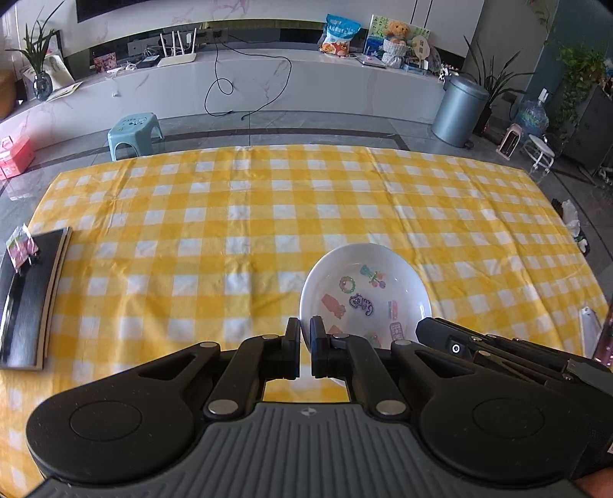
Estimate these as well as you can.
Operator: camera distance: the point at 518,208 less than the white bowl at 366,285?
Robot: No
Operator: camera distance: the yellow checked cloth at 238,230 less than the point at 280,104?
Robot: Yes
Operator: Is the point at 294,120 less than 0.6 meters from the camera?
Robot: No
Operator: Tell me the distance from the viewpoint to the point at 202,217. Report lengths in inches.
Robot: 14.4
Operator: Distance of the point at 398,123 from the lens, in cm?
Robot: 146.5
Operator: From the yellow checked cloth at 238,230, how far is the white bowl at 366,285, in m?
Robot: 0.225
